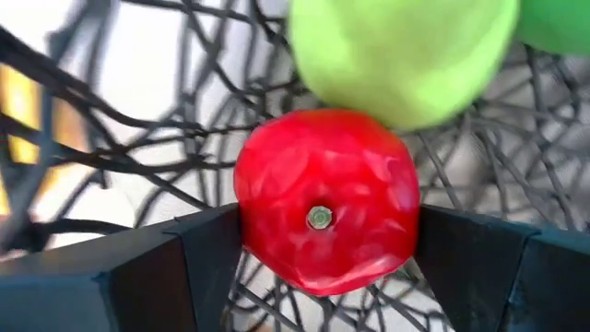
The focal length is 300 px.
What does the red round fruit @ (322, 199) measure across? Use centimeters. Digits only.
5.8

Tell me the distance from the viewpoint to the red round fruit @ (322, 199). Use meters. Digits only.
0.088

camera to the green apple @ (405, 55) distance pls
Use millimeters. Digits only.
84

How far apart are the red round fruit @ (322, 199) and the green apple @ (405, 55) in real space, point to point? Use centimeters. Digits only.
4.7

